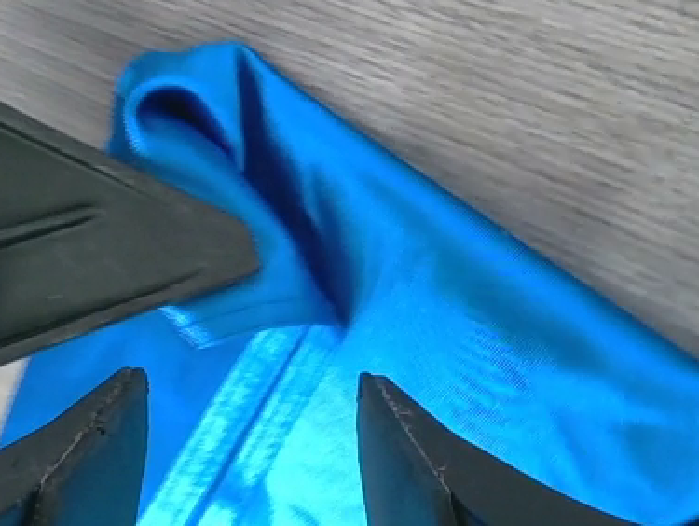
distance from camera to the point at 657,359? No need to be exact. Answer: Approximately 0.16 meters.
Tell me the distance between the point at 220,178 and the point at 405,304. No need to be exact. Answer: Approximately 0.05 meters.
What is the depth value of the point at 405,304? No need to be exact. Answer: Approximately 0.18 meters.
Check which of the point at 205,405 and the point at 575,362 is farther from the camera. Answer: The point at 205,405.
